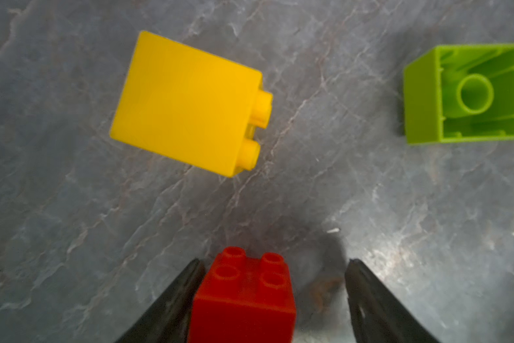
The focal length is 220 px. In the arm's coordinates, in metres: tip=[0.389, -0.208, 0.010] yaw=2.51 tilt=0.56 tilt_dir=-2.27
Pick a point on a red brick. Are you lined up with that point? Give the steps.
Red brick: pixel (242, 300)
Going straight down, the gripper lands at: (276, 279)
Offset right in the image ≈ -0.012 m
Offset up in the image ≈ 0.006 m (as if seen from straight overhead; perspective puts the point's pixel below the landing spot)
Image right, in the arm's axes = (cos(yaw), sin(yaw)) = (cos(2.51), sin(2.51)) = (-0.807, 0.590)
Image up, in the arm's axes = (-sin(yaw), cos(yaw)) = (-0.590, -0.807)
Move = offset right × image right + offset up × image up = -0.012 × (-0.807, 0.590) + 0.006 × (-0.590, -0.807) = (0.006, -0.012) m
Goal = tip + move = (0.389, -0.208) + (0.006, -0.012) = (0.395, -0.220) m
Length of the move = √(0.006² + (-0.012)²) = 0.013 m
Lined up (within 0.02 m)? 0.013 < 0.02, so yes
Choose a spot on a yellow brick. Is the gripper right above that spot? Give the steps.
Yellow brick: pixel (188, 103)
Going straight down, the gripper lands at: (276, 279)
Offset right in the image ≈ -0.028 m
Offset up in the image ≈ 0.062 m
Image right, in the arm's axes = (cos(yaw), sin(yaw)) = (cos(2.51), sin(2.51)) = (-0.807, 0.590)
Image up, in the arm's axes = (-sin(yaw), cos(yaw)) = (-0.590, -0.807)
Move = offset right × image right + offset up × image up = -0.028 × (-0.807, 0.590) + 0.062 × (-0.590, -0.807) = (-0.014, -0.067) m
Goal = tip + move = (0.389, -0.208) + (-0.014, -0.067) = (0.375, -0.275) m
Length of the move = √((-0.014)² + (-0.067)²) = 0.068 m
Lined up (within 0.02 m)? 0.068 ≥ 0.02, so no
